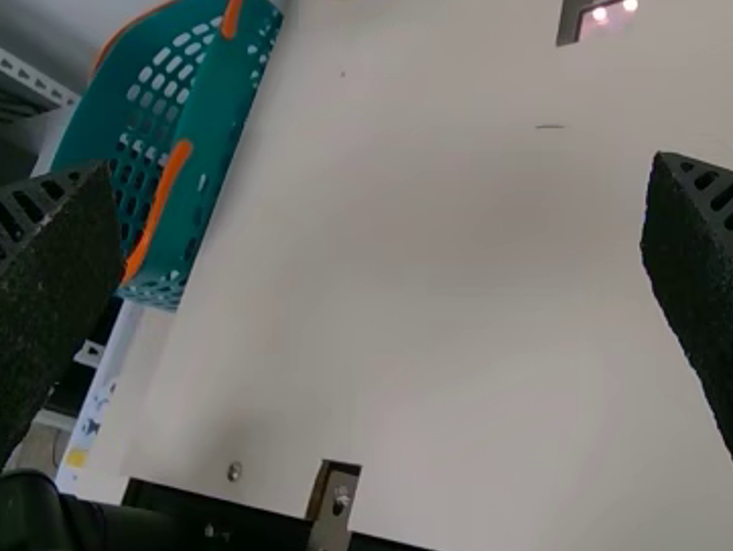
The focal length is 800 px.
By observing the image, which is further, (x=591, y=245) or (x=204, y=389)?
(x=204, y=389)

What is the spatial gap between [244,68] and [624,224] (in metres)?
0.485

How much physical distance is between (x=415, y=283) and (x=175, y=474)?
0.254 m

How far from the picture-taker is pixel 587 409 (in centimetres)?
44.5

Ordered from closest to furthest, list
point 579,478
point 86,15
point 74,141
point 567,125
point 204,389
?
point 579,478
point 567,125
point 204,389
point 74,141
point 86,15

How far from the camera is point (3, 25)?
1.401 m

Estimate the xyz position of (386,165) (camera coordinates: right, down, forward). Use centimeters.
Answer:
(1.7, -8.9, 64.2)

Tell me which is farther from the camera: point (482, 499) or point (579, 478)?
point (482, 499)

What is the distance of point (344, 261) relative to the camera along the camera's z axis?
24.85 inches

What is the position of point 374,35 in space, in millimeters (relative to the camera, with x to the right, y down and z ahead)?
(8, -223, 725)

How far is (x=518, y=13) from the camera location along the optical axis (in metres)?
0.607

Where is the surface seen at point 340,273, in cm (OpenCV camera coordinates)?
(-2.0, -0.3, 62.9)

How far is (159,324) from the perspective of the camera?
2.998 ft

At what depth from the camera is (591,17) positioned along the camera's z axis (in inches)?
21.79

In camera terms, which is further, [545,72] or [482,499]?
[545,72]

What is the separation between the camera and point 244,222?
2.448 ft

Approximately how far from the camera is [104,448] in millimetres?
1049

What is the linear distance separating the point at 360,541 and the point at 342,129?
34.8 cm

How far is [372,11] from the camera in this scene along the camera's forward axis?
74.5 centimetres

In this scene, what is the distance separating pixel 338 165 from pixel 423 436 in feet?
0.876

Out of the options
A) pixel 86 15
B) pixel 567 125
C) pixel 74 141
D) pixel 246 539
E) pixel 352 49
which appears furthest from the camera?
pixel 86 15

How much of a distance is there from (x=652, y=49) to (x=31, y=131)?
3.978 ft

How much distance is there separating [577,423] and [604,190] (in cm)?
14.7
